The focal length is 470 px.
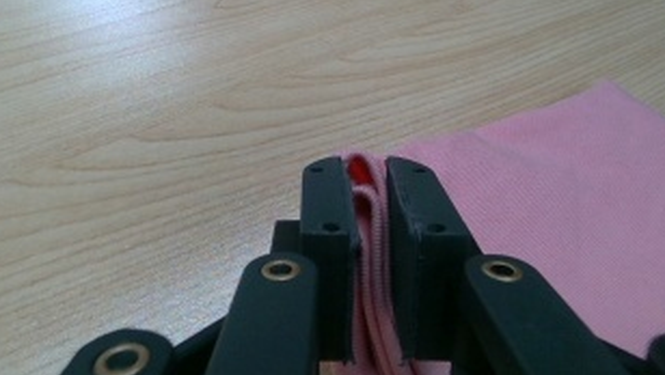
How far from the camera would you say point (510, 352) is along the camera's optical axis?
0.182 feet

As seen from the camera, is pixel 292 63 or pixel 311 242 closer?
pixel 311 242

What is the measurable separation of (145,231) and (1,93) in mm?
74

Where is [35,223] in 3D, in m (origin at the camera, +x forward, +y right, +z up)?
(0.129, -0.083, -0.010)

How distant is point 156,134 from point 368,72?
8.3 cm

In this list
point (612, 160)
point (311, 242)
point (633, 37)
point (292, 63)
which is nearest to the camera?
point (311, 242)

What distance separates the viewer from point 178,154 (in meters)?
0.149

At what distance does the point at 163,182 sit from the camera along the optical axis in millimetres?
142

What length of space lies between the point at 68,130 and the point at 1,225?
3.6 cm

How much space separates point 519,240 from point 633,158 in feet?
0.215

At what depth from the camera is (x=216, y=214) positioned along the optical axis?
13.9 centimetres

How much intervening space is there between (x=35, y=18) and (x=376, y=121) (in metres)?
0.136

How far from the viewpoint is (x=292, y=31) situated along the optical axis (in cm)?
19.0

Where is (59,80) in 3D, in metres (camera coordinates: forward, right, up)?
(0.158, -0.095, 0.037)

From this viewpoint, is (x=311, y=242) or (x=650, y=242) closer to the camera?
(x=311, y=242)

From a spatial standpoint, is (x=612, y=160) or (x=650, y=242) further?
(x=612, y=160)

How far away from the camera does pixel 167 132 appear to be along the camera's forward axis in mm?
152

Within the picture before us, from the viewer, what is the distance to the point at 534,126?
0.521ft

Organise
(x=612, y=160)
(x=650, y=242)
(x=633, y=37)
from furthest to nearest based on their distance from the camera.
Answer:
(x=633, y=37), (x=612, y=160), (x=650, y=242)

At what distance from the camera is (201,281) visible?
0.127 m

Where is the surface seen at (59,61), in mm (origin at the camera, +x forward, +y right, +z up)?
(163, -98, 45)

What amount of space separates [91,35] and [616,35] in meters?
0.232

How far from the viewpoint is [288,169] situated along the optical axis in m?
0.152
